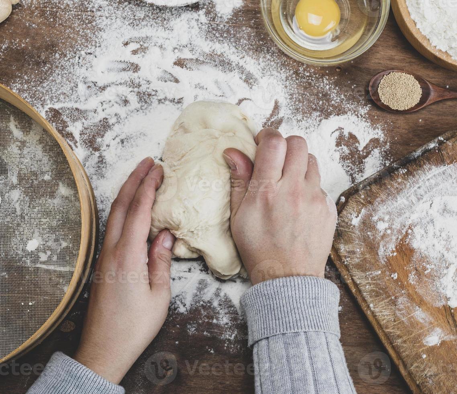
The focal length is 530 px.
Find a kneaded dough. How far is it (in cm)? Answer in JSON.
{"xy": [202, 183], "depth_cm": 46.3}
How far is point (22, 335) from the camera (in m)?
0.46
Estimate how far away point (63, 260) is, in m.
0.47
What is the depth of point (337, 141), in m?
0.52
